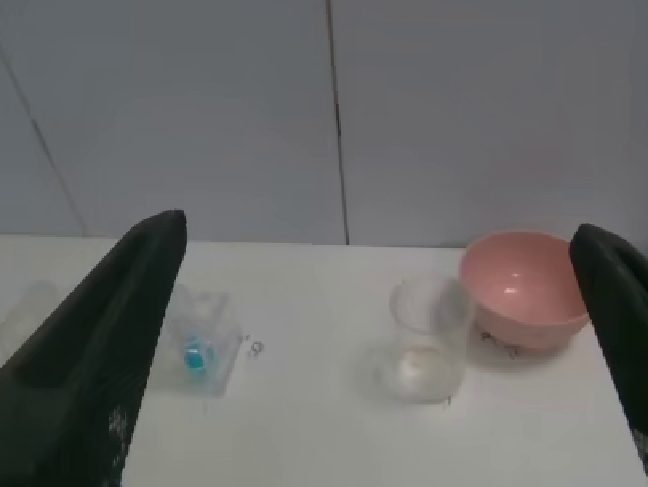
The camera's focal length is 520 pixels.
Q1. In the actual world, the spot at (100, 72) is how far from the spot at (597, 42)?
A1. Around 542 mm

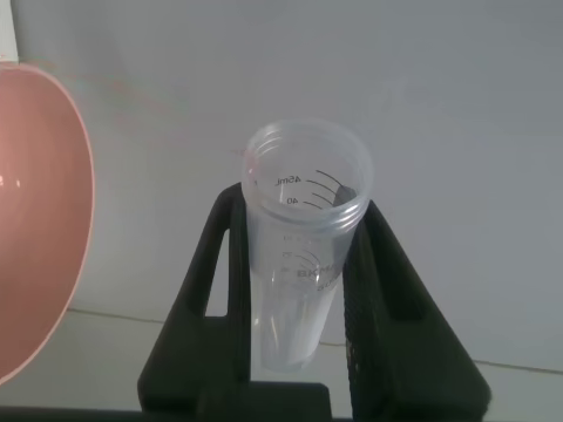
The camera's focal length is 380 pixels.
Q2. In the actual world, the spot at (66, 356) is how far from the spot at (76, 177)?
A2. Around 265 mm

